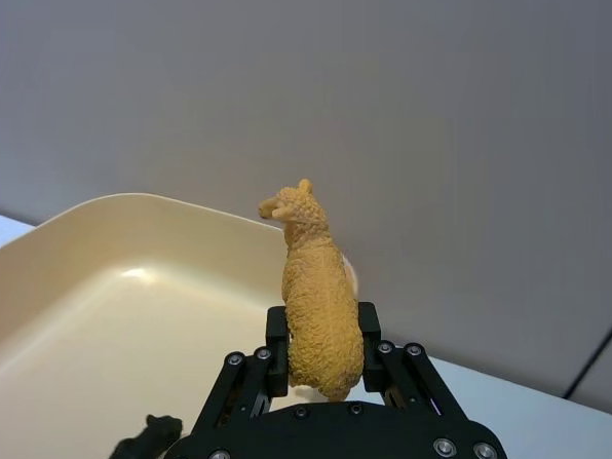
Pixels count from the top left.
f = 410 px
- The toy at (315, 295) or pixel (6, 152), farther from camera?
- Pixel (6, 152) is the more distant one.
- Pixel (338, 93) or pixel (443, 266), farther from camera?
- Pixel (443, 266) is the more distant one.
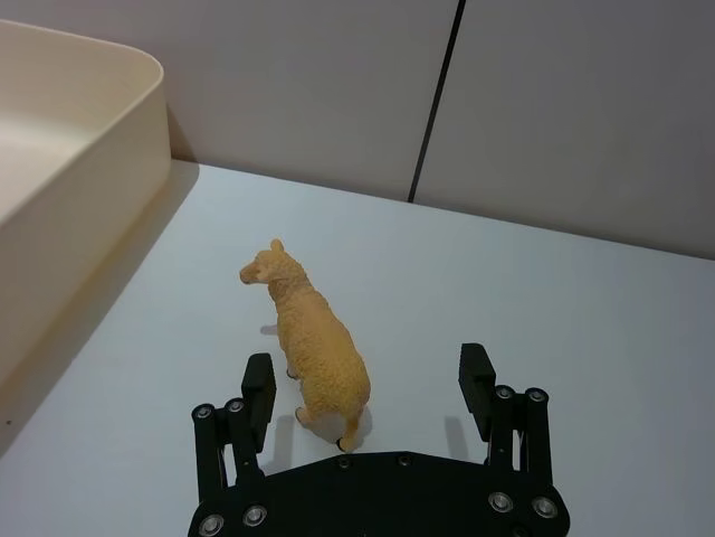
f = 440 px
- The yellow lamb toy at (316, 349) or pixel (255, 432), farther from camera?
- The yellow lamb toy at (316, 349) is the more distant one.
- Pixel (85, 461) or pixel (237, 304), farther from camera?
- Pixel (237, 304) is the more distant one.
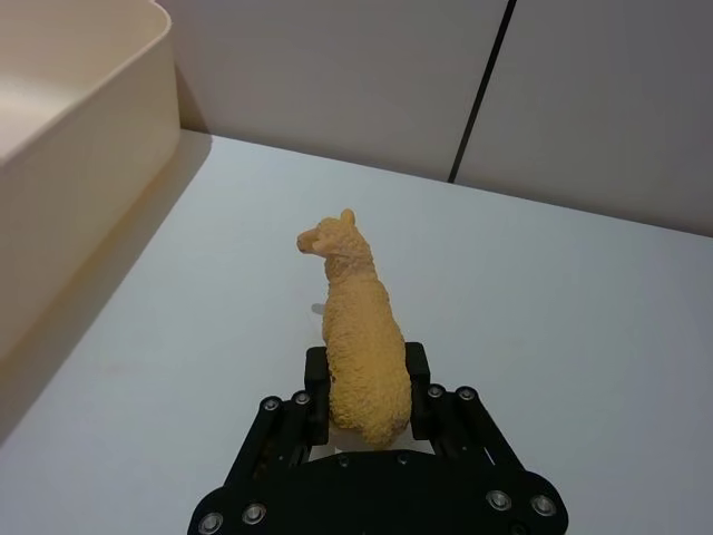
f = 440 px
- Pixel (294, 348) or pixel (416, 64), farther from camera?
- Pixel (416, 64) is the more distant one.
- The woolly yellow plastic llama toy at (357, 312) or pixel (479, 508), farther from camera?
- The woolly yellow plastic llama toy at (357, 312) is the more distant one.
